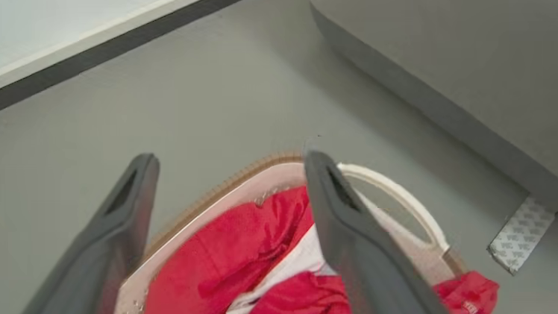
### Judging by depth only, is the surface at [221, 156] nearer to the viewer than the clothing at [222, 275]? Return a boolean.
false

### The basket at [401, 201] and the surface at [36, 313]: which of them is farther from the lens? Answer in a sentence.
The basket at [401, 201], it's more distant.

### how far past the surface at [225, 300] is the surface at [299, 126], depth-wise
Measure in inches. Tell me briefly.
Looks like 10.3 in.

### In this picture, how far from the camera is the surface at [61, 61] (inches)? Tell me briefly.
Close to 21.6 in.

